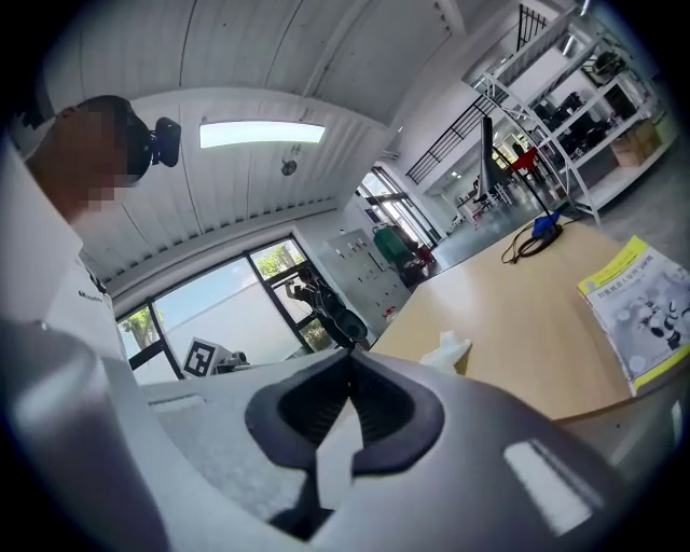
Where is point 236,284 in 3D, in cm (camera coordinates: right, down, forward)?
(-167.6, 18.0, 215.8)

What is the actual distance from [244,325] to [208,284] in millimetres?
807

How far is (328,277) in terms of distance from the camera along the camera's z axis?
106.17 inches

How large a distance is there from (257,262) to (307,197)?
141.4 centimetres

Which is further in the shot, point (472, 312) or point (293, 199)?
point (293, 199)

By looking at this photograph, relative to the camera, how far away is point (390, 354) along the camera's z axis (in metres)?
0.589

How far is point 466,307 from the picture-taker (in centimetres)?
49.9

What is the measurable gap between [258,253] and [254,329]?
3.931ft

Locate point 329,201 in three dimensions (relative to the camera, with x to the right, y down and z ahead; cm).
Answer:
(-41.6, -147.5, 323.6)

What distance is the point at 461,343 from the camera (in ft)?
1.170

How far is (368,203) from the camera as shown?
12.974 ft

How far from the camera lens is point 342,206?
3311 millimetres

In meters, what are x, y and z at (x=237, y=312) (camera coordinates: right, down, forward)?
(-1.579, 0.568, 2.027)

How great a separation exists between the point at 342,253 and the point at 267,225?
1.258 m

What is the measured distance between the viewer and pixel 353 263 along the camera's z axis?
93.83 inches

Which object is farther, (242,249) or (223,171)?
(242,249)

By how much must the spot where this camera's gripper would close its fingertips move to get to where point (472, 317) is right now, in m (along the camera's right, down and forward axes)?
(0.385, 0.087, 0.318)

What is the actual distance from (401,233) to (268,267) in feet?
8.693

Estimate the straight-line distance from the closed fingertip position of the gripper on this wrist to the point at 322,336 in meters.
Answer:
2.508

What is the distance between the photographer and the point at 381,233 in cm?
324.1

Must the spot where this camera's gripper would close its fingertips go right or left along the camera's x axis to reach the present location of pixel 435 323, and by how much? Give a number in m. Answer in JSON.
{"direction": "right", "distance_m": 0.334}

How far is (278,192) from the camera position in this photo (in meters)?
2.146

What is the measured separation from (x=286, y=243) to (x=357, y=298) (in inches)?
63.50

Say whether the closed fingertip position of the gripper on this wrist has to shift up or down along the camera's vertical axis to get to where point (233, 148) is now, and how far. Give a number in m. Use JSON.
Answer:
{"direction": "up", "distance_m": 1.235}

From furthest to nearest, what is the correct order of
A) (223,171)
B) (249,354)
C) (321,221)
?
(321,221)
(249,354)
(223,171)

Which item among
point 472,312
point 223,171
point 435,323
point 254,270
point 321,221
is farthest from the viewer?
point 321,221

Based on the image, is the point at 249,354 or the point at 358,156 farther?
the point at 358,156
